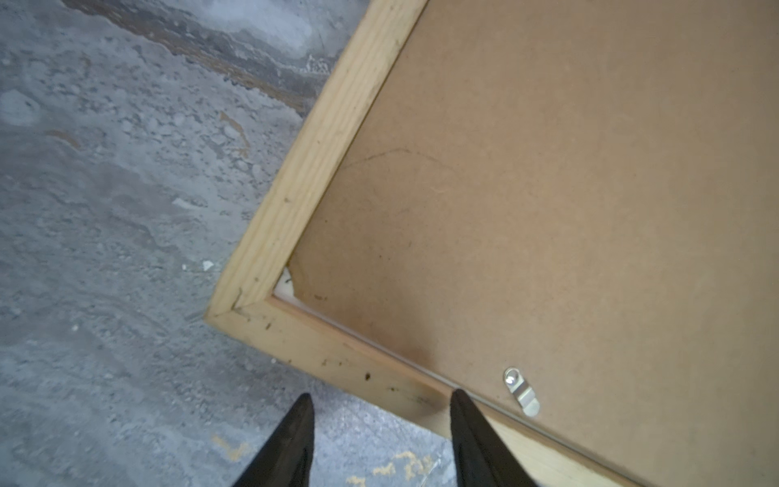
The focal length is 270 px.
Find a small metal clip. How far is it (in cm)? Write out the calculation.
Location: (520, 389)
Endpoints: (507, 369), (537, 413)
Size in pixels = √((537 - 507)² + (413 - 369)²) = 53 px
True size ≈ 2.5 cm
Depth = focal length × true size / size in pixels = 270 × 2.5 / 53 = 12.7 cm
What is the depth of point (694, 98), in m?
0.127
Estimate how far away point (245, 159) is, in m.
0.100
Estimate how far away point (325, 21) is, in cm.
10.2
